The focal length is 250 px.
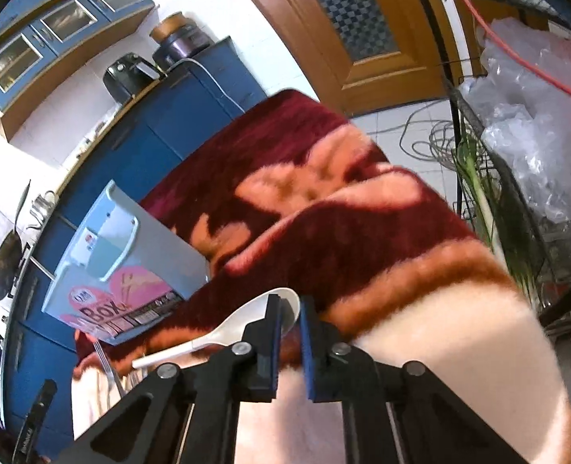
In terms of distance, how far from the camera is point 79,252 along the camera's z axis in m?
0.194

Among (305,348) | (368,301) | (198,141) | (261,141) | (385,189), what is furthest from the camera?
(198,141)

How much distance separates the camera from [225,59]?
3.518 feet

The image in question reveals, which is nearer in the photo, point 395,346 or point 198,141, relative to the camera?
point 395,346

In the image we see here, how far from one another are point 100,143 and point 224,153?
65.1cm

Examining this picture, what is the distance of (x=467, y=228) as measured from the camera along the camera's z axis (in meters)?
0.104

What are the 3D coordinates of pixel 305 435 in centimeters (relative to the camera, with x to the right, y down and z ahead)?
(0.9, 9.8, 8.7)

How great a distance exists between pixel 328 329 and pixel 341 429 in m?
0.052

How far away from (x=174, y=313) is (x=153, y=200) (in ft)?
0.942

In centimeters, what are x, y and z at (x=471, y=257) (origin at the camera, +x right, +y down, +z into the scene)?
(9.1, 1.2, 9.3)

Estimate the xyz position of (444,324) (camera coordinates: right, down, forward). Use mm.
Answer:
(71, 40, 86)

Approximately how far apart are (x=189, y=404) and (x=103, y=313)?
0.183 meters

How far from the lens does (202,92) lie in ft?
3.200

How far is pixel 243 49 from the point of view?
1112 millimetres

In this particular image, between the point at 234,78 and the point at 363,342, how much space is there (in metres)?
1.410

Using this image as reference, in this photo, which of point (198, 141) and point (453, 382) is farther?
point (198, 141)

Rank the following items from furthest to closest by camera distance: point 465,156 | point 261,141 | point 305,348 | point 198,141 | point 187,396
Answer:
point 198,141 → point 465,156 → point 261,141 → point 305,348 → point 187,396

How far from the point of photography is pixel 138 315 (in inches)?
7.39

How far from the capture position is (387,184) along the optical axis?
0.476 feet

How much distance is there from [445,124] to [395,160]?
1.185 ft

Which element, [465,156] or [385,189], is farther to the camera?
[465,156]

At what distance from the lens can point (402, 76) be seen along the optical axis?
954 millimetres

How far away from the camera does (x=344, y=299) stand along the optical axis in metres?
0.121
